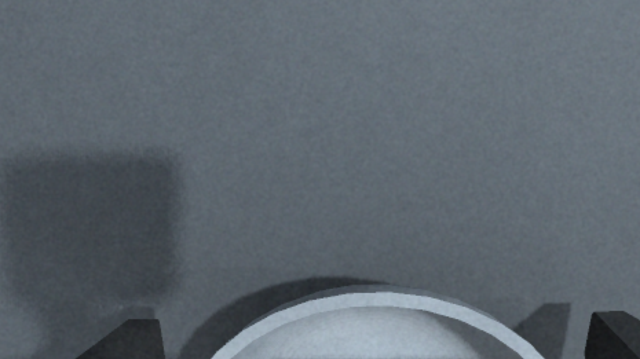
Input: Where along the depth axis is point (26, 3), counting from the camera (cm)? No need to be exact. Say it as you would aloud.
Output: Eleven centimetres.
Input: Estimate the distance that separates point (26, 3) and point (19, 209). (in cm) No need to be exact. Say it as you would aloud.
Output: Five centimetres.
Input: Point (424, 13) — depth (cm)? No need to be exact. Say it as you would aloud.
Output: Eleven centimetres.
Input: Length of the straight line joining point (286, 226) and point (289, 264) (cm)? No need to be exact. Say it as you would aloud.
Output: One centimetre.
